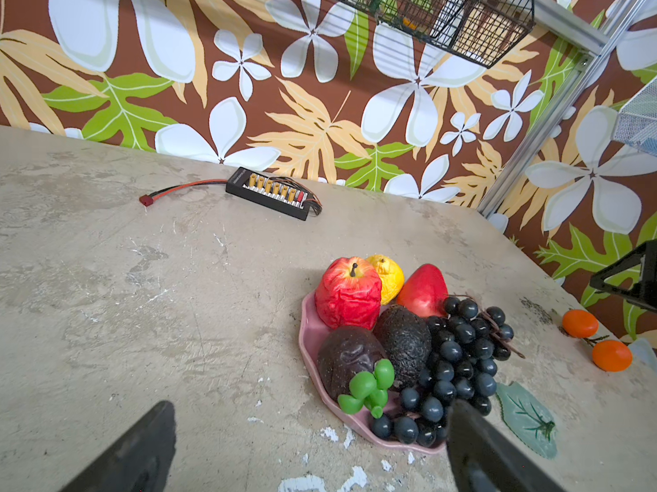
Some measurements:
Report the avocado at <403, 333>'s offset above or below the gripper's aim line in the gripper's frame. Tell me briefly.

It's 0.101 metres down.

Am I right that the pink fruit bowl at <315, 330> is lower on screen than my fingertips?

No.

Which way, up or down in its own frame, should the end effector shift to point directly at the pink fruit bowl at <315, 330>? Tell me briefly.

The gripper should go down.

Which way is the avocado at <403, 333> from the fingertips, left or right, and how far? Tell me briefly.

Close to 0.086 metres to the right.

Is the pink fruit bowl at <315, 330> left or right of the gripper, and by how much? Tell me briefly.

0.004 metres to the right, approximately.

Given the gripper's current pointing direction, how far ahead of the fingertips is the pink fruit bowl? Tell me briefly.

I'd say 0.180 metres.

